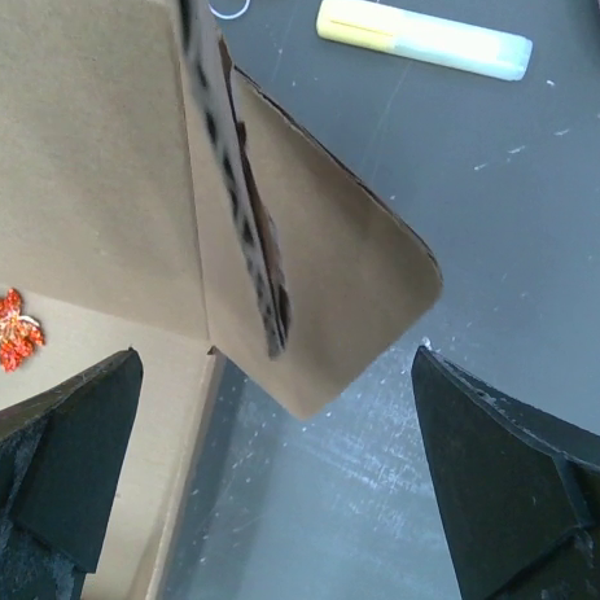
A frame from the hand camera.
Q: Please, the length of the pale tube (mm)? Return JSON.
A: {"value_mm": 118}
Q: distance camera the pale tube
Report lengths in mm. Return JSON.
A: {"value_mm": 276}
